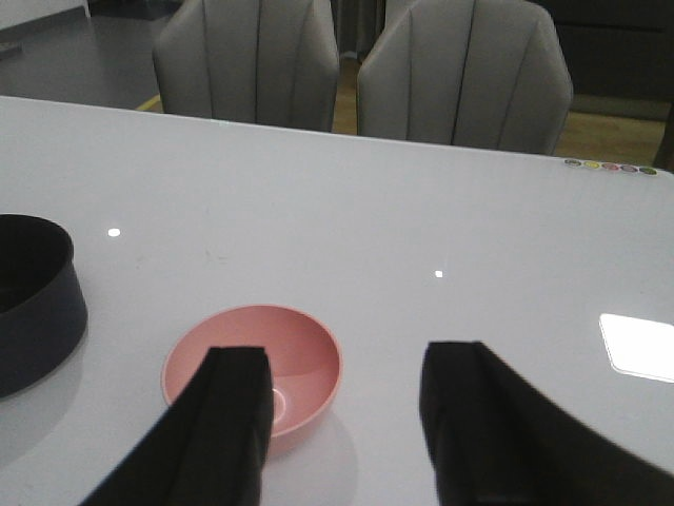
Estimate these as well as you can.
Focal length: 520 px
Prompt: what is distance of the spot at pixel (351, 283) to the camera
[centimetres]
Response: 57.0 cm

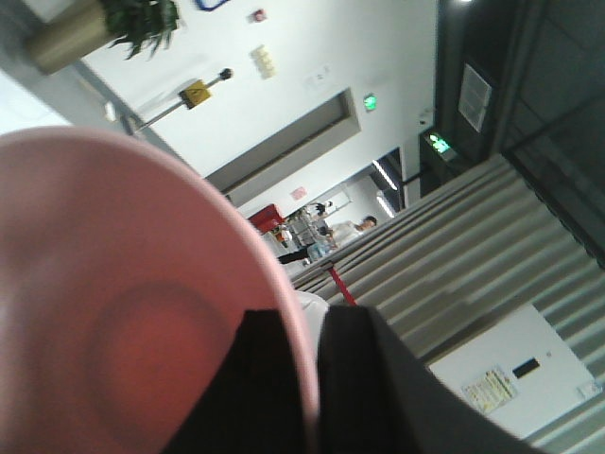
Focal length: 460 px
Prompt: what is distance of the spot at pixel (226, 279) to the camera
[centimetres]
Response: 14.5 cm

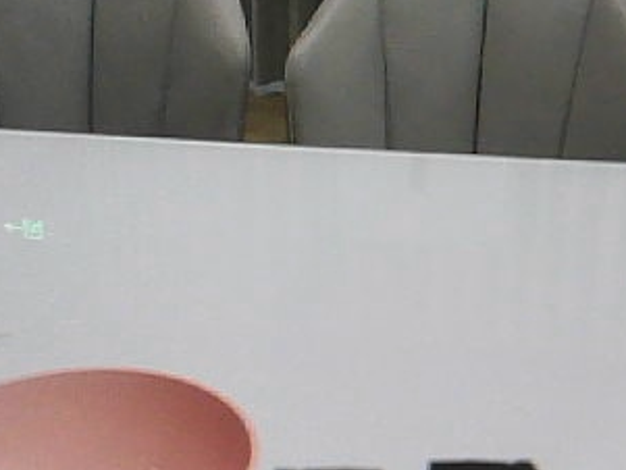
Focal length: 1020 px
Prompt: what is distance of the spot at pixel (342, 458) to the camera
[centimetres]
Response: 46.7 cm

